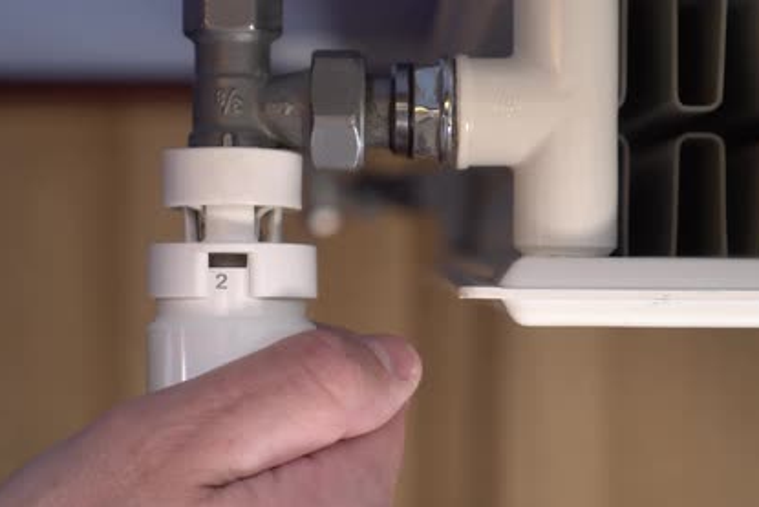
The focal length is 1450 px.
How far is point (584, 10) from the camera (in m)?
0.378
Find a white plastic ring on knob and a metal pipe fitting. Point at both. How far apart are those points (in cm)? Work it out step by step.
White plastic ring on knob: at (231, 178), depth: about 39.0 cm
Metal pipe fitting: at (425, 112), depth: about 39.2 cm
Gap in the image plane: about 5.5 cm
Depth gap = 39.2 - 39.0 = 0.2 cm
Total distance = sqrt(gap in the image plane^2 + depth gap^2) = sqrt(5.5^2 + 0.2^2) = 5.5 cm
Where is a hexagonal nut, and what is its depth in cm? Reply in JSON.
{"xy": [337, 110], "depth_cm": 39.6}
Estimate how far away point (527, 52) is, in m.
0.385
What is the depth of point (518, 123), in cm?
38.4
